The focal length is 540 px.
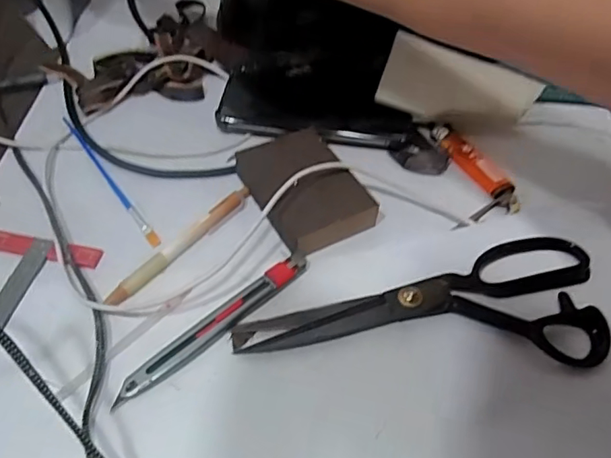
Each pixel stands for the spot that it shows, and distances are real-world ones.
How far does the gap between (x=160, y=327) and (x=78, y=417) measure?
0.068 m

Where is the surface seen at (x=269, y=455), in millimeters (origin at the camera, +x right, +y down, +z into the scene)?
(-19, 122, 291)

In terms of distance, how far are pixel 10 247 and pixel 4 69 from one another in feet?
0.721

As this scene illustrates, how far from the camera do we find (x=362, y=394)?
1.035ft

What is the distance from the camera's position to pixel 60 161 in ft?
1.441

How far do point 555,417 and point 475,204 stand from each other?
17.0 centimetres

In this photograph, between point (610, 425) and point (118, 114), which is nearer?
point (610, 425)

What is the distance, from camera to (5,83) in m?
0.495

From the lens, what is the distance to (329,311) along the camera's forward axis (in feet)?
1.154

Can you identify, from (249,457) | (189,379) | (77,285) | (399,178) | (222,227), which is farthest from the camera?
(399,178)

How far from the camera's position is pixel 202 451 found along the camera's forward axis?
292 millimetres

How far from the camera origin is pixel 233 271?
37.8 centimetres

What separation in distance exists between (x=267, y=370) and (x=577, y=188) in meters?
0.293

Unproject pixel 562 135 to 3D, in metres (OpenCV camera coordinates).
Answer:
(0.229, -0.083, 0.482)

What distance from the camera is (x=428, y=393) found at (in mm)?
318

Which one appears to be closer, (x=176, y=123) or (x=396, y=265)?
(x=396, y=265)

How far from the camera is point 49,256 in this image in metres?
0.374

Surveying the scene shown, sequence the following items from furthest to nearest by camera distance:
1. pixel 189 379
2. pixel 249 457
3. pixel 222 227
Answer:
1. pixel 222 227
2. pixel 189 379
3. pixel 249 457

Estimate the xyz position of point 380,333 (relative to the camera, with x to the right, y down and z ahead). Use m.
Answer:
(0.048, 0.067, 0.344)

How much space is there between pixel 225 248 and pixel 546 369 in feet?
0.744

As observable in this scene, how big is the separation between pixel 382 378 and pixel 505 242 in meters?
0.139

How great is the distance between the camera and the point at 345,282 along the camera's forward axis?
1.197 feet

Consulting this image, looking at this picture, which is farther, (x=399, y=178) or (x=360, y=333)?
(x=399, y=178)
